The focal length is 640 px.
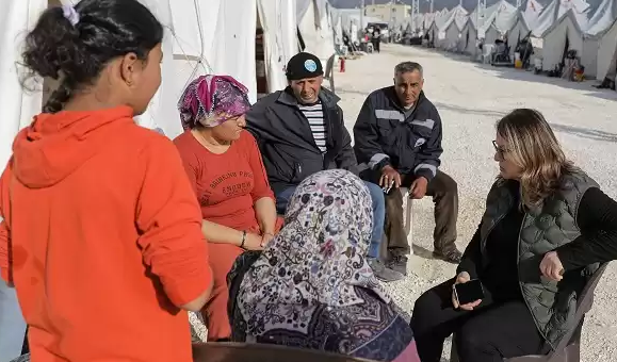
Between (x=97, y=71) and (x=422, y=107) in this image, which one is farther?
(x=422, y=107)

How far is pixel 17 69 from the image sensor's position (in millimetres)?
2584

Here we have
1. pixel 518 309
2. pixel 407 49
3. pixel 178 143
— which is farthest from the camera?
pixel 407 49

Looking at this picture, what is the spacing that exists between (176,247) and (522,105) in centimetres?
1442

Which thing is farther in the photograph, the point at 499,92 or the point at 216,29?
the point at 499,92

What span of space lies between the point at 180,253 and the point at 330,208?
786 mm

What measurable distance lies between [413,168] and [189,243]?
3.82m

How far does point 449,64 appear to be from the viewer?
30.4m

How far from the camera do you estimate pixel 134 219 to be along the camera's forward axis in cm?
131

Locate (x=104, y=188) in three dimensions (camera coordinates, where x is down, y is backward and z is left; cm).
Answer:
(2, -127, 41)

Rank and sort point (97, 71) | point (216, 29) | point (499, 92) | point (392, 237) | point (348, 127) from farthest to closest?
point (499, 92)
point (348, 127)
point (216, 29)
point (392, 237)
point (97, 71)

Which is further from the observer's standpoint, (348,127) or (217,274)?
(348,127)

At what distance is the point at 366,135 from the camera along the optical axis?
16.6 feet

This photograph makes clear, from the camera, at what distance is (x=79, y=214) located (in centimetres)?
130

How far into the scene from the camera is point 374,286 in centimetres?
207

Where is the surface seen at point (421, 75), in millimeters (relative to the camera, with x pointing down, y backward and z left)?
(-806, -4880, -858)

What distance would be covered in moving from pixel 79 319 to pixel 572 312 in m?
1.98

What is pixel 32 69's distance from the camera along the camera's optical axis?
1359mm

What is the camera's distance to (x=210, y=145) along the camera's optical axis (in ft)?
10.7

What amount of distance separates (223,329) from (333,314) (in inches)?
39.9

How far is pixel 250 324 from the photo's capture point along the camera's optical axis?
2.09m

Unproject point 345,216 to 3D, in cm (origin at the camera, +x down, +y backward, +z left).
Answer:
(11, -203, -12)

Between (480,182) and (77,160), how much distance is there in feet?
21.4
